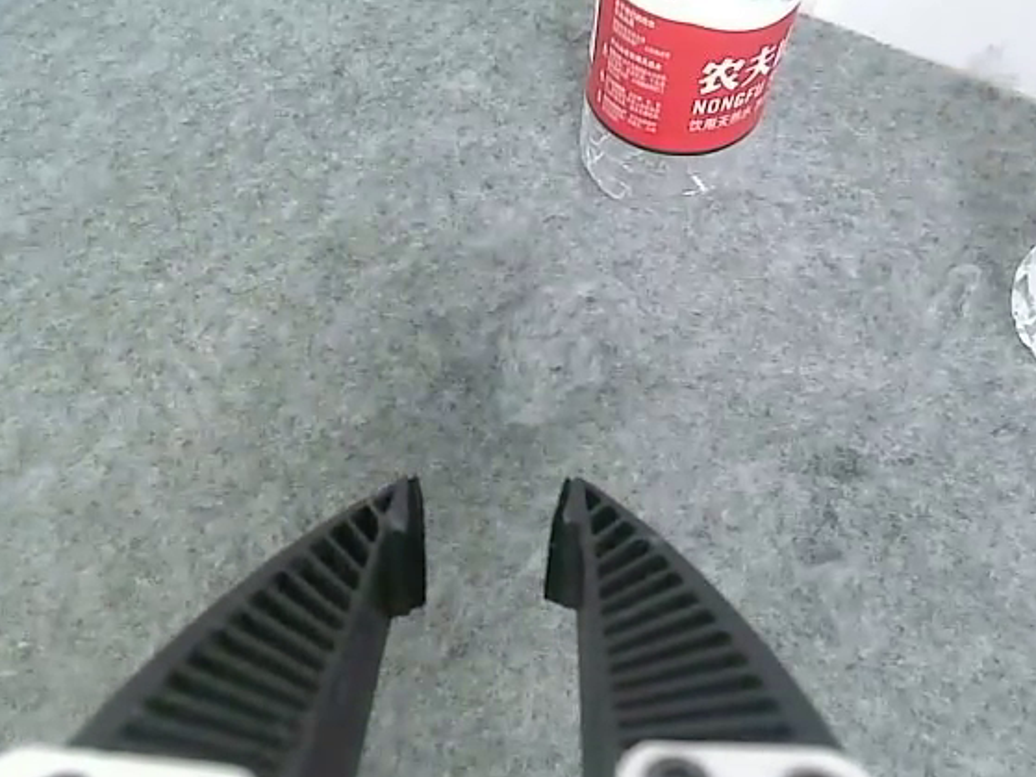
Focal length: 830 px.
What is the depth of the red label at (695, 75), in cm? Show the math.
Physical span ≈ 5.6 cm
Endpoints: (593, 59), (769, 87)
Span in the image = √((769 - 593)² + (87 - 59)²) = 178 px
Depth = focal length · physical span / span in the image = 830 · 5.6 / 178 = 26.1 cm
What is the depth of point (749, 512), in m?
0.259
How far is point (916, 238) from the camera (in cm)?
30.5
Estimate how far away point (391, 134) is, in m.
0.334
